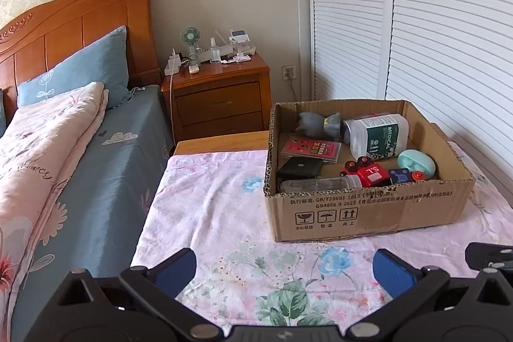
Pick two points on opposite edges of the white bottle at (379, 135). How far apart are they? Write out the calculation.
Physical size ≈ 6.4 cm
Edge pixels: (376, 116), (383, 158)
Apparent size = √((383 - 376)² + (158 - 116)²) = 43 px
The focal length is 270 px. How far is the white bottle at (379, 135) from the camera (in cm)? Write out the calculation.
Depth = focal length · physical size / apparent size = 270 · 6.4 / 43 = 40.2 cm
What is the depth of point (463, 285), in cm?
7.6
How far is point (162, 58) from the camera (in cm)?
121.8
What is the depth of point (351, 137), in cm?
41.0
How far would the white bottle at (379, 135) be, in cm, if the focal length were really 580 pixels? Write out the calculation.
Depth = focal length · physical size / apparent size = 580 · 6.4 / 43 = 86.3 cm
